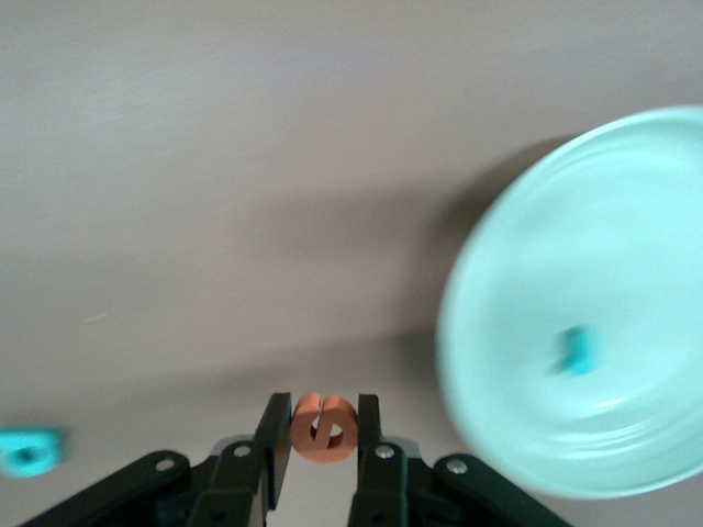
Find the distance between the surface at column 459, row 323 and the camera. Report lengths in centimetres.

20.5

What's the depth to the surface at column 669, row 478 (centimetres)?

23.1

Depth estimate for the surface at column 15, row 352, please. Report lengths in centimetres.

20.8

Please estimate how far the surface at column 349, row 374 lies from the surface at column 459, row 281. Report lengths in centimetres.

7.9

Please report the distance between the lens and the surface at column 459, row 251. Report lengths in centimetres.

21.5

Find the distance between the surface at column 349, row 374 and the camera. Report lengths in centimetres.

22.6

